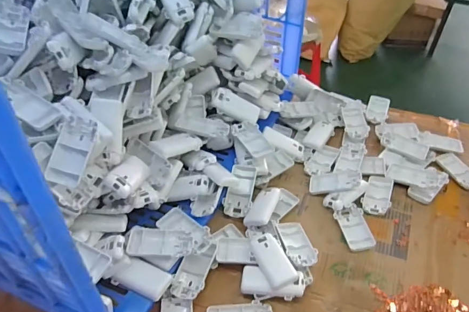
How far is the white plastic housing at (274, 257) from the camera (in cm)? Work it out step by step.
Opposite edges: (256, 235), (287, 284)
Physical span ~ 9.2 cm
Span in pixels = sqrt((287 - 256)**2 + (284 - 235)**2) = 58 px
Focal length ~ 400 px
Distance from the camera = focal length * physical span / span in pixels = 400 * 9.2 / 58 = 63.4 cm
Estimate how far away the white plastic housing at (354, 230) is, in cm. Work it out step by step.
Opposite edges: (344, 208), (364, 250)
Physical span ~ 8.1 cm
Span in pixels = sqrt((364 - 344)**2 + (250 - 208)**2) = 47 px
Distance from the camera = focal length * physical span / span in pixels = 400 * 8.1 / 47 = 68.9 cm
